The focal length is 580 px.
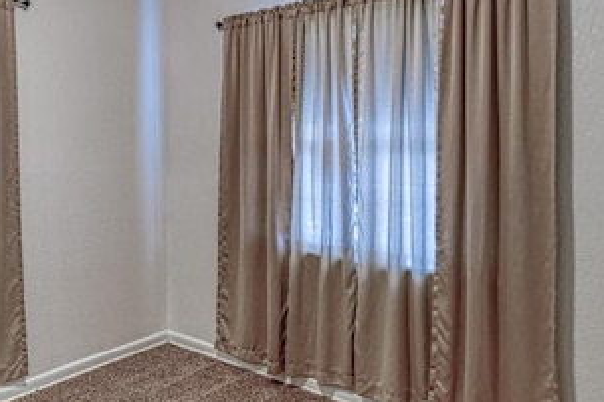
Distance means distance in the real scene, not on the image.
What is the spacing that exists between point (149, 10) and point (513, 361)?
287cm

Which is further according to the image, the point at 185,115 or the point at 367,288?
the point at 185,115

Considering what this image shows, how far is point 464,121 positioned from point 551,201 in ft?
1.55

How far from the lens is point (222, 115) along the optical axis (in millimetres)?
3543

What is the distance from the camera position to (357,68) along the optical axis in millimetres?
3076

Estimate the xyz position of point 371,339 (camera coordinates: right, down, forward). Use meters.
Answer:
(0.32, 0.68, 3.18)

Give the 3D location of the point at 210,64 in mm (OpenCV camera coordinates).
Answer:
(-588, -884, 3644)

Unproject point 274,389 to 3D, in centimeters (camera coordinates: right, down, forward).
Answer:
(-18, 103, 342)

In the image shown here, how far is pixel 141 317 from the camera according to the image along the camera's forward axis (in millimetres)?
3867

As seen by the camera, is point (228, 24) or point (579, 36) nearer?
point (579, 36)

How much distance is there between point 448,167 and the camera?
112 inches

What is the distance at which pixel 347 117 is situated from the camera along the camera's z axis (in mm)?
3144

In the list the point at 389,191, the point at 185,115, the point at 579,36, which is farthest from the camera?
the point at 185,115

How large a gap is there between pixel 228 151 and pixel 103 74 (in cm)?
93

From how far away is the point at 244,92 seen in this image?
11.3 ft

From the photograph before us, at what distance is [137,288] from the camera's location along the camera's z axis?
382 centimetres

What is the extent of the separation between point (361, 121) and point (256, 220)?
87 centimetres

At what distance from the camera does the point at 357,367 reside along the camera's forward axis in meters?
3.22

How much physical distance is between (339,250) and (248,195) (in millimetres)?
624

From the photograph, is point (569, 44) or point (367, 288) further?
point (367, 288)

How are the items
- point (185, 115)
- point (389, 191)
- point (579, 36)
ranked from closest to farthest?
point (579, 36) < point (389, 191) < point (185, 115)

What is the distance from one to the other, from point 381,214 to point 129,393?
167cm

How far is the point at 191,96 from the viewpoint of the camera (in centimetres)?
375
